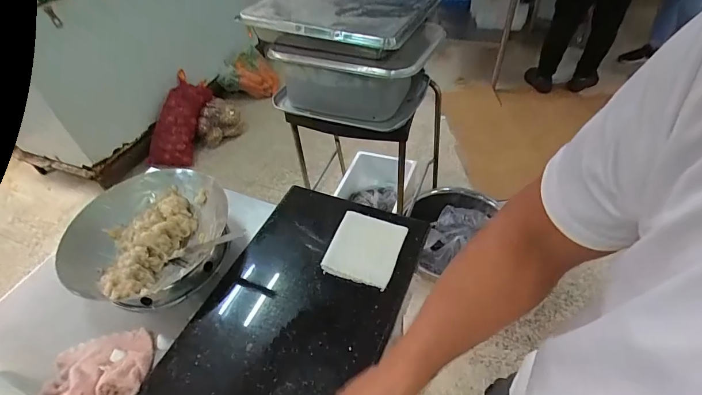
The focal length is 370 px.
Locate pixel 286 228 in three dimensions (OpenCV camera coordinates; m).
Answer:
(-0.130, 0.063, 0.740)

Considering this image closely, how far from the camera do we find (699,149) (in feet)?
0.61

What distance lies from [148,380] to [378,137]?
80.2 cm

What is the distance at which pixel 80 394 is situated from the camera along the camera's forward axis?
508 millimetres

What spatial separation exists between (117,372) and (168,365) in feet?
0.23

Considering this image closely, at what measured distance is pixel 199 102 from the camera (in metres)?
2.42

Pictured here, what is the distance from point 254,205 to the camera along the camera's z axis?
31.21 inches

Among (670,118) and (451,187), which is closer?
(670,118)

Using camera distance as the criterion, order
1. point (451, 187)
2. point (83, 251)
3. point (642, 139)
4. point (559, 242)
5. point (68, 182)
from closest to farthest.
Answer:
1. point (642, 139)
2. point (559, 242)
3. point (83, 251)
4. point (451, 187)
5. point (68, 182)

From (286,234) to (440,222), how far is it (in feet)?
3.40

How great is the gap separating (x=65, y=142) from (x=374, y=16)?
1827mm

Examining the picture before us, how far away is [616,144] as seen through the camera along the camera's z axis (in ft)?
0.80

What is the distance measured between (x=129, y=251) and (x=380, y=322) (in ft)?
1.59

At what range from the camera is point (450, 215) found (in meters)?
1.60

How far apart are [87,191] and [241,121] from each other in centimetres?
98.0

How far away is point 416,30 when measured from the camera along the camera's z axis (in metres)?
0.89

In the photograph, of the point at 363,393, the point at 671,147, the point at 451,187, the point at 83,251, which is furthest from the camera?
the point at 451,187

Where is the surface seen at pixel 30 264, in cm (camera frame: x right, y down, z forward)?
(-166.6, 34.5, 191.8)

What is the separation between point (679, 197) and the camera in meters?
0.20

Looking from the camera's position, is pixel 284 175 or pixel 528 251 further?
pixel 284 175

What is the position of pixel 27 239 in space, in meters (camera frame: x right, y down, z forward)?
(-1.705, 0.223, 1.949)

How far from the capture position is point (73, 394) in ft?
1.67

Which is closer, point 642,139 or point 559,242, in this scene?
point 642,139
